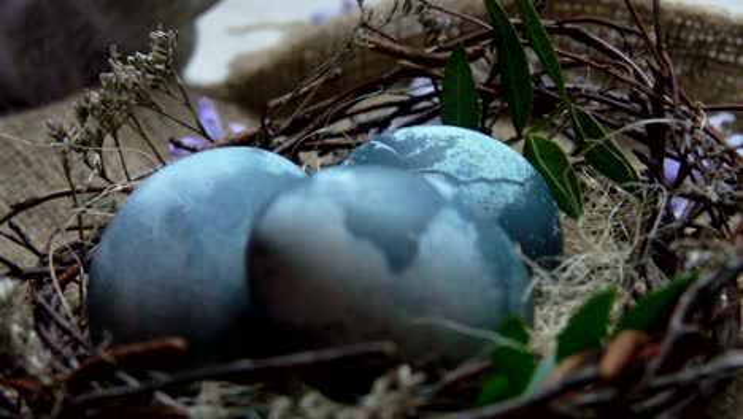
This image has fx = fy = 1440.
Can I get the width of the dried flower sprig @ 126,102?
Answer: 2.5 cm
